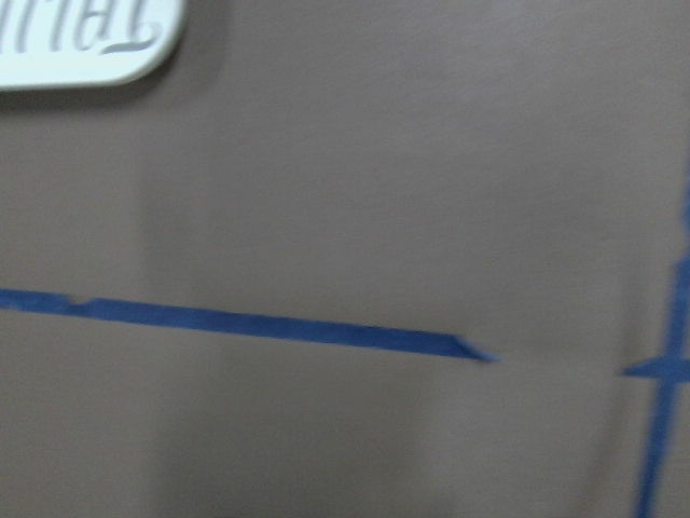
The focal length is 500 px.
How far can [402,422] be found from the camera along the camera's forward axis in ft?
0.71

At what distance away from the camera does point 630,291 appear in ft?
0.67

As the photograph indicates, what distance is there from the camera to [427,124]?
21.1 centimetres

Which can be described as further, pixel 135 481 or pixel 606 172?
pixel 135 481

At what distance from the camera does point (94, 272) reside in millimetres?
228

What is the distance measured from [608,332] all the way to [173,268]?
189mm

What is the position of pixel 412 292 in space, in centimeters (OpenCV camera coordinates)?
(2.8, 1.5, 21.5)

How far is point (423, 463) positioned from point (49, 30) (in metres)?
0.25

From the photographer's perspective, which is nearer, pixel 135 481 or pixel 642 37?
pixel 642 37

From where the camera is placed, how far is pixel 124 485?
232 millimetres

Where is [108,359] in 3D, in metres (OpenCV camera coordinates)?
(-0.110, 0.047, 0.230)

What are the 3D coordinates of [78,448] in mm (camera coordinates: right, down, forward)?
(-126, 90, 234)

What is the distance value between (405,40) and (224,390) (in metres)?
0.17

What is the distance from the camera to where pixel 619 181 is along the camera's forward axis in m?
0.20

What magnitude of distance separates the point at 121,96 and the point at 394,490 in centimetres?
21.2

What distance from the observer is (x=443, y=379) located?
214 mm

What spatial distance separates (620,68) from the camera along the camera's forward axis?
20.2 cm

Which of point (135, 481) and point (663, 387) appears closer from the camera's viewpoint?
point (663, 387)

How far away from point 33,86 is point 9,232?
0.221 feet

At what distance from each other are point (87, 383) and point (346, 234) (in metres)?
0.14

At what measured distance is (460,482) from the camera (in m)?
0.21
